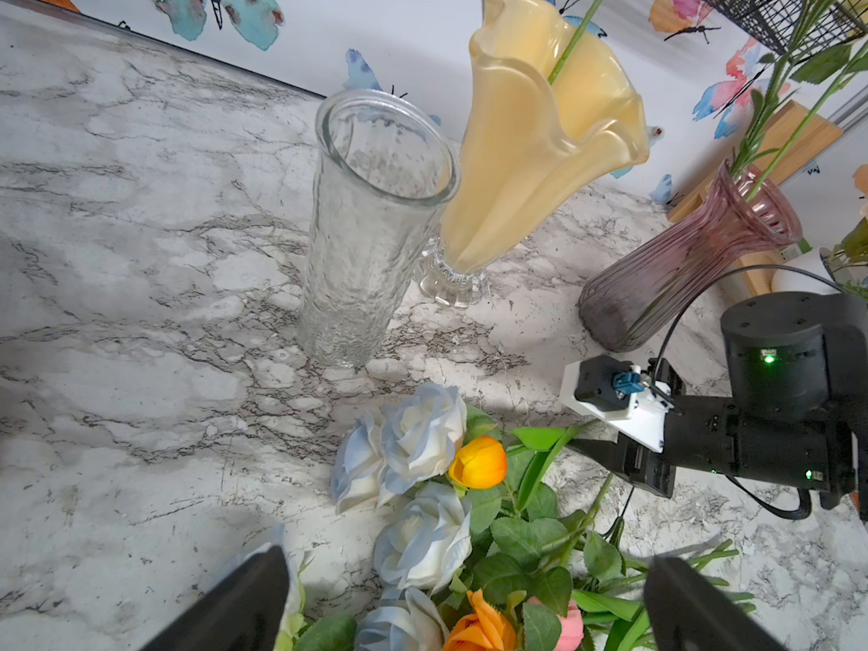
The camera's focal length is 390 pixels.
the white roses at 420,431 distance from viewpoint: 25.1 centimeters
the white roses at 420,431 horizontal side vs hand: left
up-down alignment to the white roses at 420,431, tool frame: down by 6.8 centimeters
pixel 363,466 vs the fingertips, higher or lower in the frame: higher
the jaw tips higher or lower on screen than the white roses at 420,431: lower
